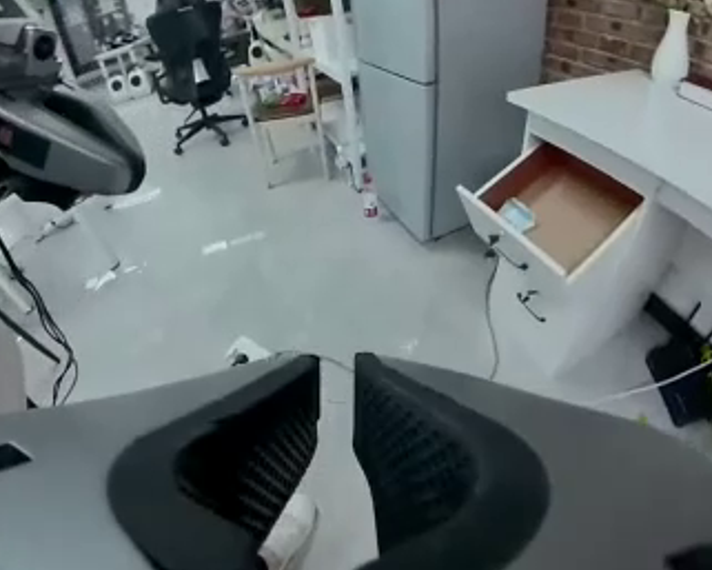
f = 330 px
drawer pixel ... [566, 202]
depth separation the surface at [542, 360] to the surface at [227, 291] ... 0.3 meters
